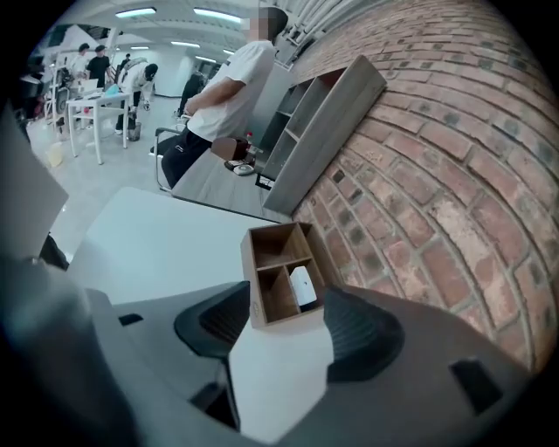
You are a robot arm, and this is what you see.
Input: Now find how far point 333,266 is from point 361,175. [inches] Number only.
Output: 10
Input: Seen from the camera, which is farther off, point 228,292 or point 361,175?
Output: point 361,175
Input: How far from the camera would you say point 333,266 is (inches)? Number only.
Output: 11
